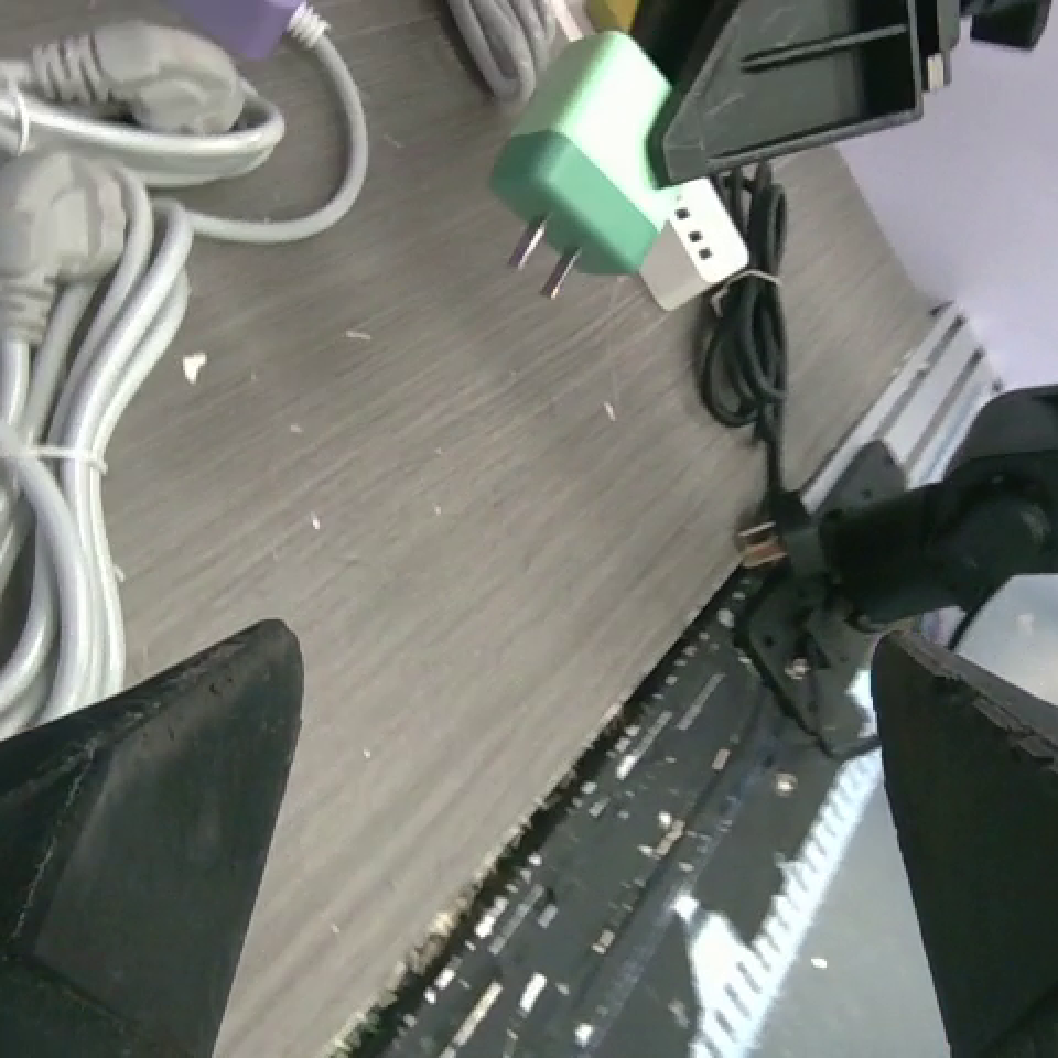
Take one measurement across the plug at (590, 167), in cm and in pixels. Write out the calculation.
Physical size: about 4.3 cm
Edge pixels: (517, 126), (671, 212)
Apparent size = sqrt((671 - 517)^2 + (212 - 126)^2) = 176 px
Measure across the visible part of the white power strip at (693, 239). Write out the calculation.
Physical size: about 5.5 cm
Edge pixels: (639, 272), (730, 217)
Apparent size = sqrt((730 - 639)^2 + (272 - 217)^2) = 106 px
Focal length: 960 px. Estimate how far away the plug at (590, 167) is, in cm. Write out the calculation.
Depth = focal length * physical size / apparent size = 960 * 4.3 / 176 = 23.5 cm
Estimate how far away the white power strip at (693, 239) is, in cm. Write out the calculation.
Depth = focal length * physical size / apparent size = 960 * 5.5 / 106 = 49.8 cm
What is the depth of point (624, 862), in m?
0.364
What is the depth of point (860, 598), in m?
0.476
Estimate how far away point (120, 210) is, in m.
0.259
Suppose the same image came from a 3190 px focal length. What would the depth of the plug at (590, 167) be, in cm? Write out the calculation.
Depth = focal length * physical size / apparent size = 3190 * 4.3 / 176 = 77.9 cm
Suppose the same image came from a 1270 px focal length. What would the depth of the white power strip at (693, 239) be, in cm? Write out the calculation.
Depth = focal length * physical size / apparent size = 1270 * 5.5 / 106 = 65.9 cm
